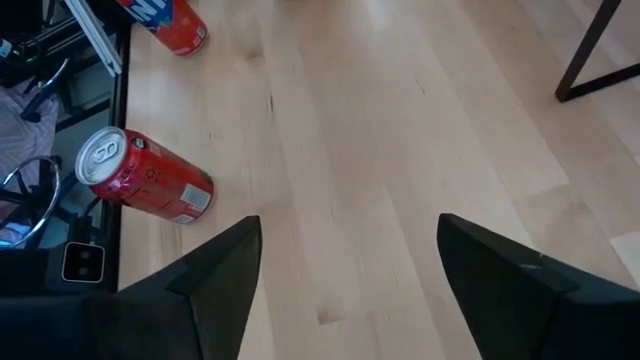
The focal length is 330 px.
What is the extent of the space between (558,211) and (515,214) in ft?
0.10

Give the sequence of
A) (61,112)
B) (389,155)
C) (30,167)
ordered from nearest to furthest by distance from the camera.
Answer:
1. (389,155)
2. (30,167)
3. (61,112)

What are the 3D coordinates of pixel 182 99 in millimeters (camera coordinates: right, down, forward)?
(-190, -111, 451)

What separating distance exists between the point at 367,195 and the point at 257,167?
0.13 m

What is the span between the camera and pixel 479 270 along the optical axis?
0.277 ft

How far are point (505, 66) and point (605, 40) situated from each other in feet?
0.27

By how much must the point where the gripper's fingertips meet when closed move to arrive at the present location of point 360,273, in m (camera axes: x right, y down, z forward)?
(0.026, 0.065, 0.181)

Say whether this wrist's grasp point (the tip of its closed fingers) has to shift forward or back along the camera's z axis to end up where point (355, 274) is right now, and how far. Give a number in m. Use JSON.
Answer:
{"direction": "forward", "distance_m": 0.182}

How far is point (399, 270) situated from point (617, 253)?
6.18 inches

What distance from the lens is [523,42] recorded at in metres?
0.32

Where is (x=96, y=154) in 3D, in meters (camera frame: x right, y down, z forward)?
(-0.190, -0.021, 0.276)

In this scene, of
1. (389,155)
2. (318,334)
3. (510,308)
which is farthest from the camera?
(389,155)

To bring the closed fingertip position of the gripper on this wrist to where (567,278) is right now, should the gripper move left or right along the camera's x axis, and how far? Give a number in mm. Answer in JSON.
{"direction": "right", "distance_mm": 40}

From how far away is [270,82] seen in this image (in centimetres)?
40.8

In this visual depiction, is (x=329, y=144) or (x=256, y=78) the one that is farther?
(x=256, y=78)

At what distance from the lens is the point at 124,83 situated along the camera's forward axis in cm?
51.1

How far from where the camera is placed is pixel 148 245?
37.9 cm

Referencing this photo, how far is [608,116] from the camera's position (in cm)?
27.0

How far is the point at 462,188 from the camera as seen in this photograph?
0.944 ft

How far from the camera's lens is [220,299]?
0.07 metres

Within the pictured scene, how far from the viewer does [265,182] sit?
35.7 centimetres

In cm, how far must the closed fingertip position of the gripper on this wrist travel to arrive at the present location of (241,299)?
4.1

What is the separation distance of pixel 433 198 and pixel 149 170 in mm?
252

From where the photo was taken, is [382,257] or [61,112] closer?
[382,257]

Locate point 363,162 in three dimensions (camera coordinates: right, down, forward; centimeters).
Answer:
(4.4, -1.7, 32.7)

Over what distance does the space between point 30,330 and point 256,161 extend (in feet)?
1.11
